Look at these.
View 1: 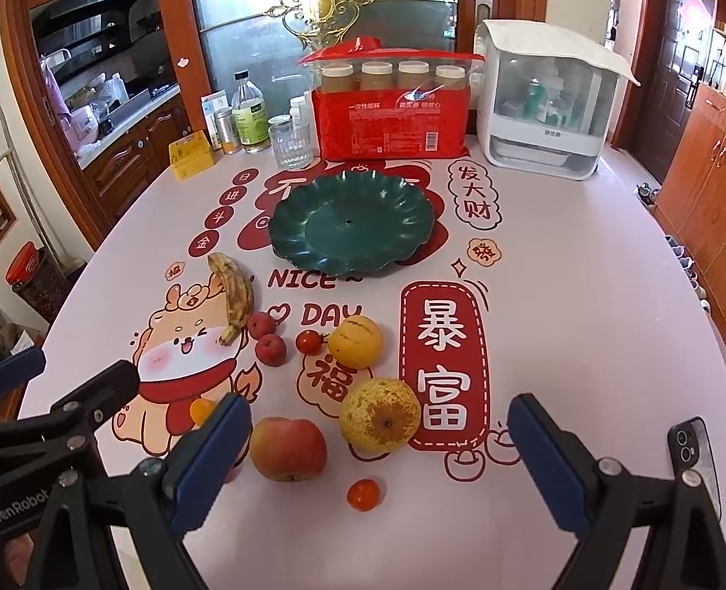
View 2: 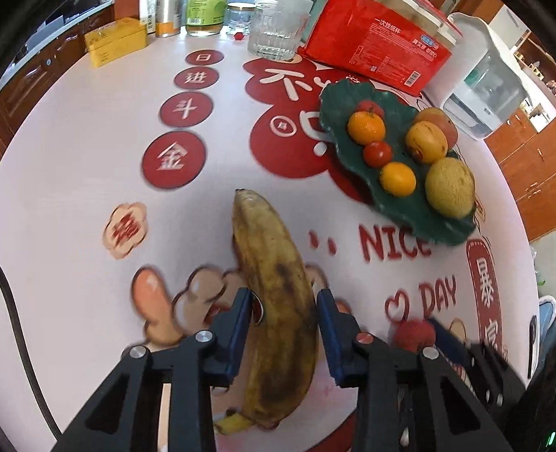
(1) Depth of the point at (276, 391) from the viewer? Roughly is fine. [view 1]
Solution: roughly 339 mm
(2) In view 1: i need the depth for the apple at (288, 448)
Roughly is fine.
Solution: roughly 242 mm
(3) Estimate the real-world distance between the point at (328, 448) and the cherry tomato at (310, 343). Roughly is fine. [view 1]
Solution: roughly 113 mm
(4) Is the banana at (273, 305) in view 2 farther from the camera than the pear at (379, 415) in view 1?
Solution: nope
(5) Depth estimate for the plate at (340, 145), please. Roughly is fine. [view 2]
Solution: roughly 179 mm
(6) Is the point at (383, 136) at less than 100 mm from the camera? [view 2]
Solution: nope
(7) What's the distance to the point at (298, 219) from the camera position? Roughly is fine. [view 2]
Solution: roughly 166 mm
